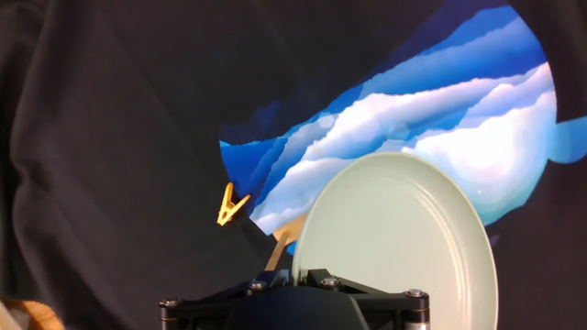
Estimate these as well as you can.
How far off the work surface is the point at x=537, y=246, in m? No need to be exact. 0.00
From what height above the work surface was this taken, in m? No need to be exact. 0.46
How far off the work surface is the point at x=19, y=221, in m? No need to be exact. 0.02
